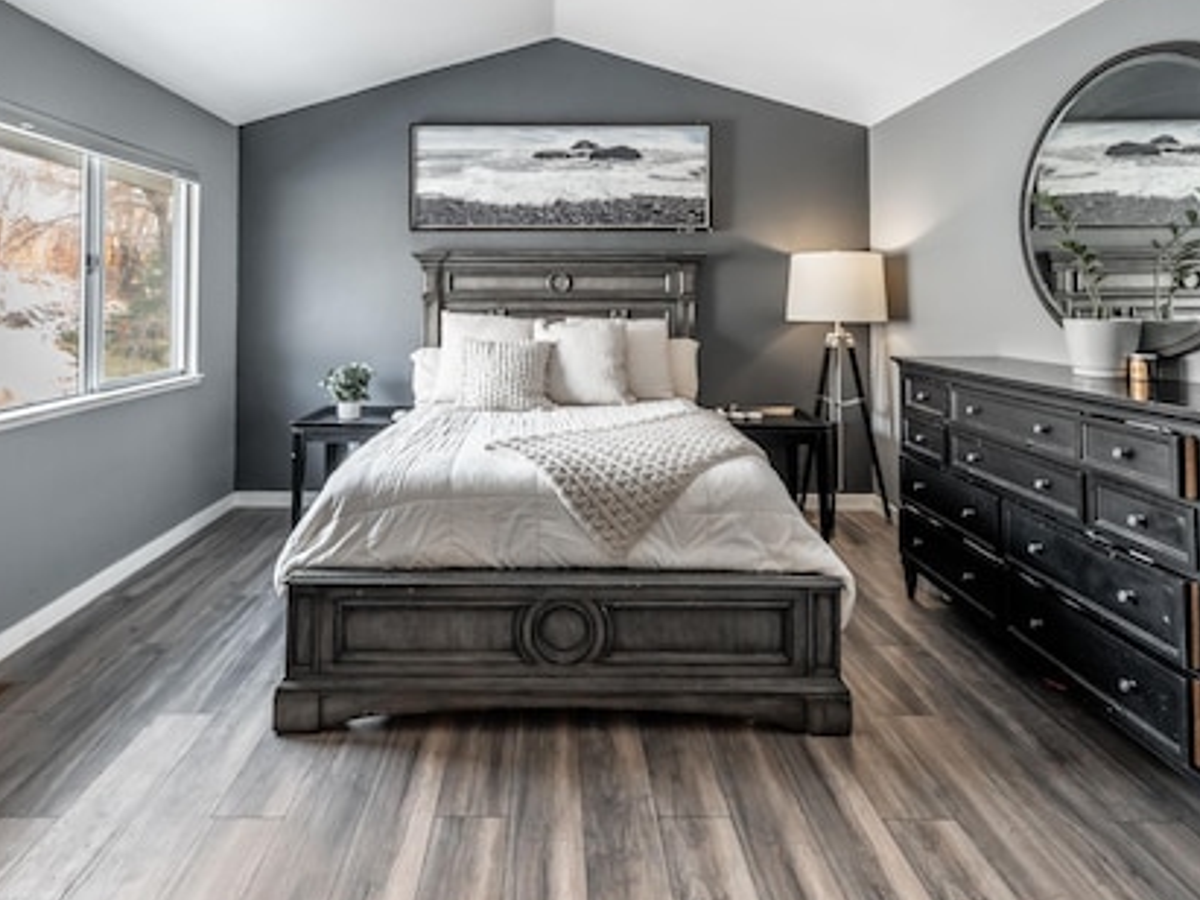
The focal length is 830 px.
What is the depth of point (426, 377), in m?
4.55
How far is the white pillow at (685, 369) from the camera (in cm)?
462.3
